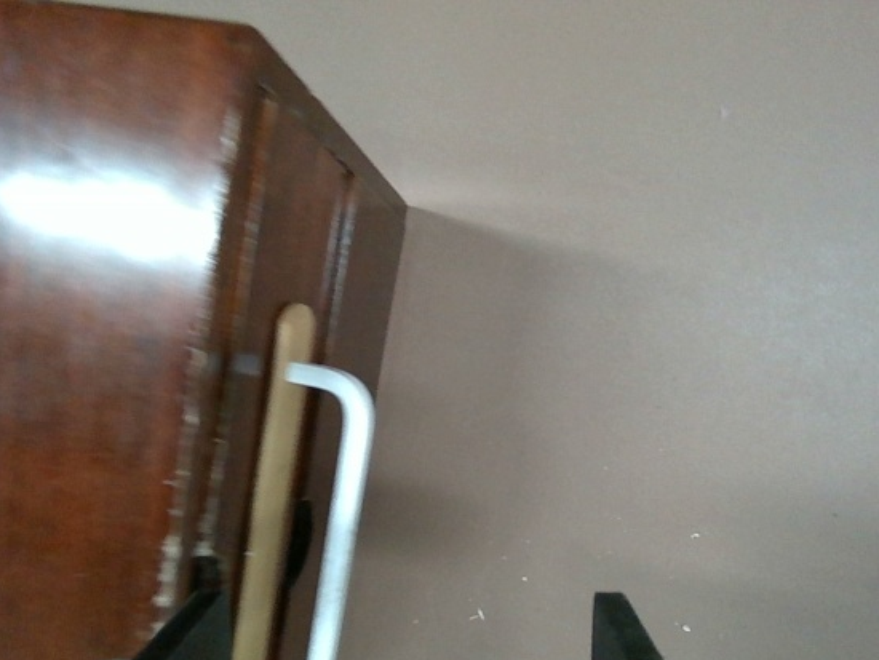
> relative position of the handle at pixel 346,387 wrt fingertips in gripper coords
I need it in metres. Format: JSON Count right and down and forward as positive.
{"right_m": -0.026, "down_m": -0.058, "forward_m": 0.058}
